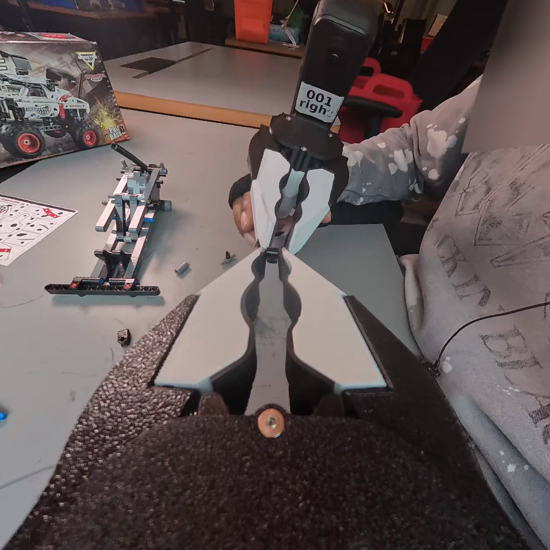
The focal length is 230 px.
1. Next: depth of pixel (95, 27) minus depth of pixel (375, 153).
About 1840 mm
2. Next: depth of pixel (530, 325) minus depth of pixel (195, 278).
About -93 mm
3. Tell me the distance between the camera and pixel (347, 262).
About 308 mm
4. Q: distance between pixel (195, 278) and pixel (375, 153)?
About 317 mm
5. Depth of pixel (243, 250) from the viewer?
About 302 mm
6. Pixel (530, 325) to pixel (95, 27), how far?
About 3651 mm
